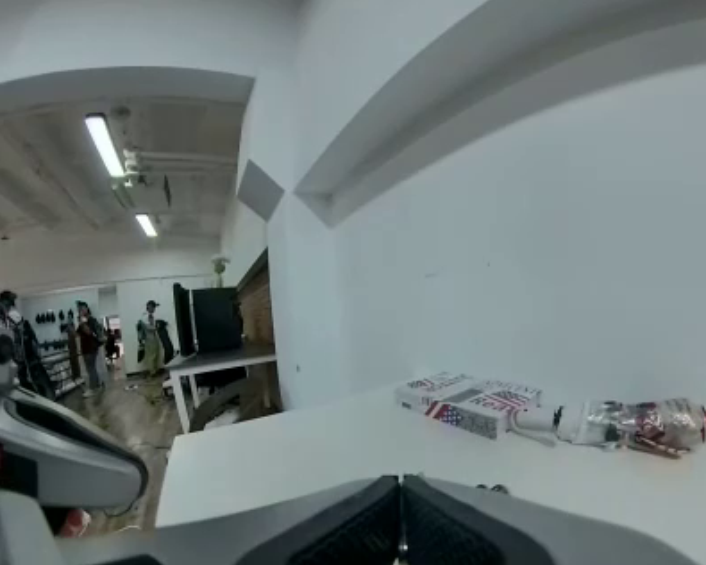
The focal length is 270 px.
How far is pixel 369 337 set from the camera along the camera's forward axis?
3.108ft

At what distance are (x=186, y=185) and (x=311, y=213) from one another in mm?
4201

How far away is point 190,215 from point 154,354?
2.803 metres

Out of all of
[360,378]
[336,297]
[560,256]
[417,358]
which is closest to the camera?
[560,256]

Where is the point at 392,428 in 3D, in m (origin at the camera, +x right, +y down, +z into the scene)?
(0.063, 0.247, 0.409)

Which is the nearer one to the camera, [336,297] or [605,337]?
[605,337]

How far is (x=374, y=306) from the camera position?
0.913 metres

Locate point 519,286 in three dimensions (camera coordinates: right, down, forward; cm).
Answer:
(31.8, -0.3, 46.3)

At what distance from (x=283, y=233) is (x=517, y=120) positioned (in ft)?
3.145

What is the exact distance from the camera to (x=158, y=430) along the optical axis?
7.391ft

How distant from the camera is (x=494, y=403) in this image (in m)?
0.376

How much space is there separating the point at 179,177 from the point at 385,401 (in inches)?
190.32

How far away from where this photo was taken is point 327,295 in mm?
1162

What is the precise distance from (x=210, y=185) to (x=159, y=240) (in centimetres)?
170.8

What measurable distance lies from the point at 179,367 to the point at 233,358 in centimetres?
34.1

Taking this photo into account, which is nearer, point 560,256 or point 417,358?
point 560,256

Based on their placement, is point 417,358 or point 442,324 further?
point 417,358

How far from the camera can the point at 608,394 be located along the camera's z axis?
0.953 feet

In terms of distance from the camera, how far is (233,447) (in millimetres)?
387

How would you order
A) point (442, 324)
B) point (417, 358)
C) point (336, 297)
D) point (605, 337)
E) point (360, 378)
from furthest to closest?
point (336, 297) → point (360, 378) → point (417, 358) → point (442, 324) → point (605, 337)

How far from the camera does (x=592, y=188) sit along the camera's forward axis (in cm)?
34.3

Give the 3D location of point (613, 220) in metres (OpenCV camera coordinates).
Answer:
(0.398, -0.122, 0.313)

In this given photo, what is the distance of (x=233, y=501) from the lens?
243 mm
